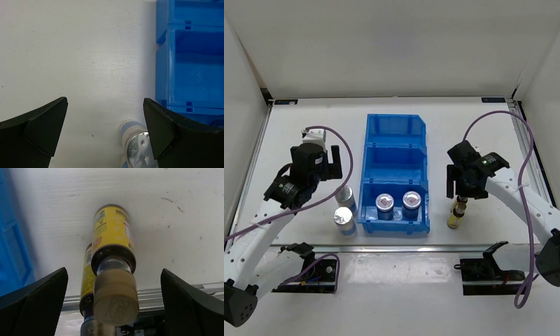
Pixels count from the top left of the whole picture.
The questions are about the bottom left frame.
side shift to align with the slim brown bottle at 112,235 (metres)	0.002 left
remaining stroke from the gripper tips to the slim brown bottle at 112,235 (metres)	0.032
